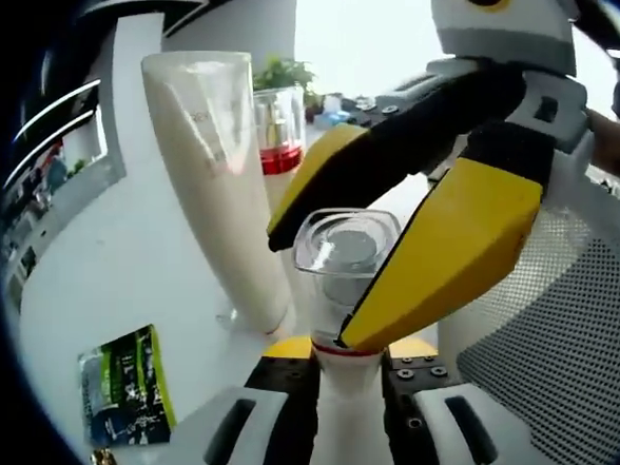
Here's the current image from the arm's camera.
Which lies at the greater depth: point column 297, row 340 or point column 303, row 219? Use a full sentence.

Out of point column 297, row 340 and point column 303, row 219, the one further from the camera is point column 297, row 340.

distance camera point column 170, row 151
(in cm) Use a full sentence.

The camera sees point column 170, row 151 at a depth of 6.0 centimeters.

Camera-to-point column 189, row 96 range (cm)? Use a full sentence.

The camera is separated from point column 189, row 96 by 5.7 centimeters.

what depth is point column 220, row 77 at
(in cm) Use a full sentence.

From the lens, point column 220, row 77 is about 6.9 centimeters away.

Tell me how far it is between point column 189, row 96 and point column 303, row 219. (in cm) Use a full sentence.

A string stretched from point column 189, row 96 to point column 303, row 219 would measure 5.9 centimeters.

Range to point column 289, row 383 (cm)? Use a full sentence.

Seen from the camera, point column 289, row 383 lies at a depth of 6.7 centimeters.

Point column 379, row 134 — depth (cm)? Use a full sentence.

The camera is separated from point column 379, row 134 by 6.5 centimeters.

